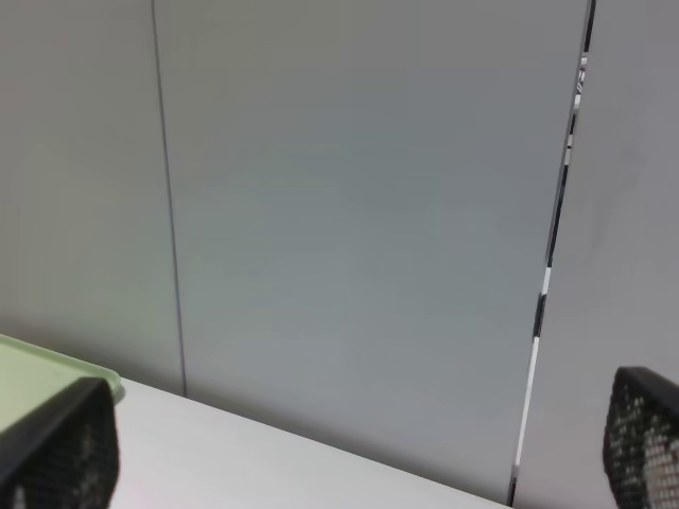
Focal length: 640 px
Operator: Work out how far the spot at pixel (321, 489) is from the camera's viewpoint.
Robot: approximately 60.6 centimeters
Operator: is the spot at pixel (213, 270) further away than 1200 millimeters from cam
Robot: no
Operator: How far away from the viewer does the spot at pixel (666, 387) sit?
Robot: approximately 10.6 centimeters
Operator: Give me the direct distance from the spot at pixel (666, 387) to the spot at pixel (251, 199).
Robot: approximately 49.3 centimeters
